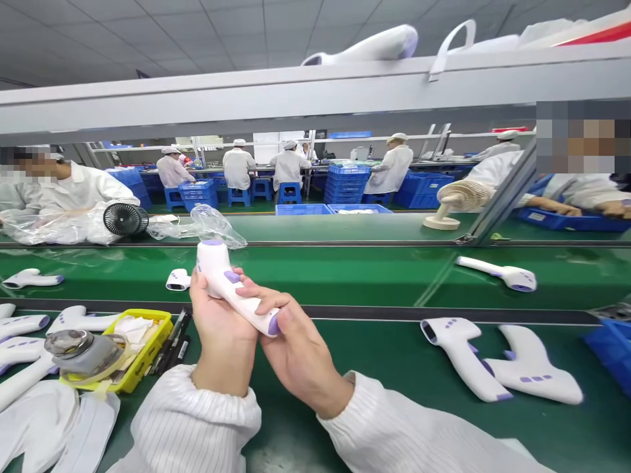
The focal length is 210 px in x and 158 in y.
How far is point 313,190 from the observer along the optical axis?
15.645 ft

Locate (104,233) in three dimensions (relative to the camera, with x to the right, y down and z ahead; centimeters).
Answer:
(-78.9, -1.7, 59.2)

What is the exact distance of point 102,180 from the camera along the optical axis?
89.5cm

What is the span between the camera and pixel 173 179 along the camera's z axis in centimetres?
284.2

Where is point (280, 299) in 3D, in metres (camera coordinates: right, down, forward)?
(-0.035, 0.082, 0.201)

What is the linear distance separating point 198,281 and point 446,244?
2.931ft

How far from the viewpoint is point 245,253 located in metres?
0.707

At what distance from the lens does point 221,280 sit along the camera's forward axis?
0.718ft

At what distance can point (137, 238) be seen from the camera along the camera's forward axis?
73.3 centimetres

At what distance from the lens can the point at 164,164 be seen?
104.66 inches

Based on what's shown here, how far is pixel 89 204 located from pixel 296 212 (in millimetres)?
1518

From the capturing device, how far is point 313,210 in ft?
6.182

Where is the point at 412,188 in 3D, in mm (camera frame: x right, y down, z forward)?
(1542, -1082, 4085)

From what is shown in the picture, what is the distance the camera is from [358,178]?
135.07 inches
